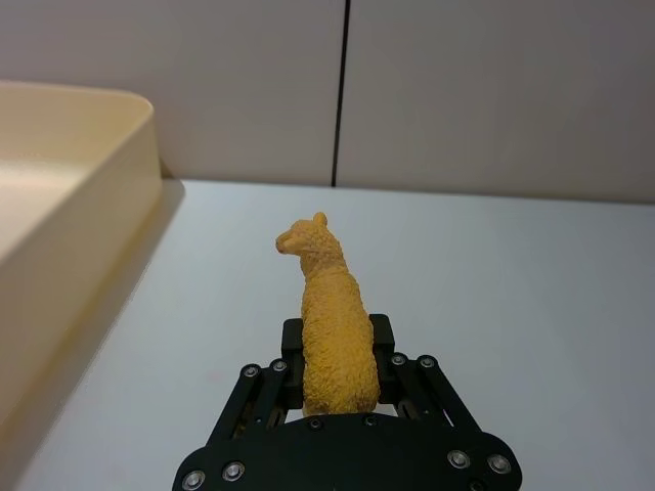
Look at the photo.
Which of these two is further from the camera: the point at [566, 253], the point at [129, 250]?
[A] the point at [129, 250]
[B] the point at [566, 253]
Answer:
[B] the point at [566, 253]
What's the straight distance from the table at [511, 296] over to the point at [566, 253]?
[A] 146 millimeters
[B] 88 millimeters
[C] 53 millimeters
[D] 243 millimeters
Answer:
[B] 88 millimeters
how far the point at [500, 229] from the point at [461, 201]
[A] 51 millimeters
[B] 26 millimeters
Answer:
[A] 51 millimeters
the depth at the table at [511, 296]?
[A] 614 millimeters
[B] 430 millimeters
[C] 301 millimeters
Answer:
[C] 301 millimeters
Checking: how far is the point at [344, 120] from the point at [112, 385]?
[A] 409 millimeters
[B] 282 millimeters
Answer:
[B] 282 millimeters
